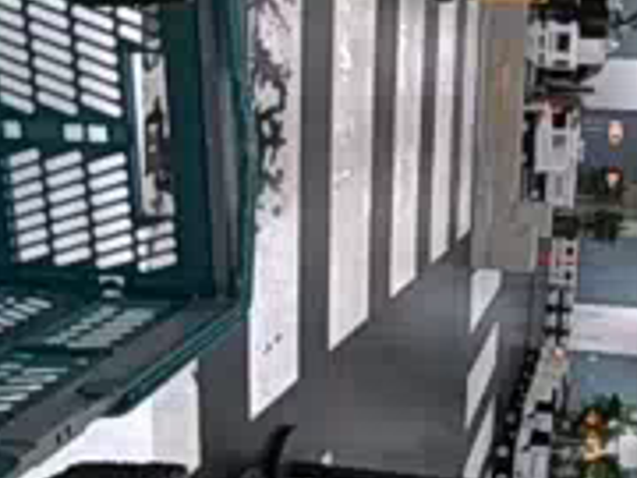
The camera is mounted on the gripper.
distance from the surface at (263, 86) to the surface at (207, 454): 1.2 m.
deeper object, the surface at (589, 437) vs the surface at (5, 401): The surface at (589, 437).
the surface at (313, 433) depth (from camera): 3.2 m.
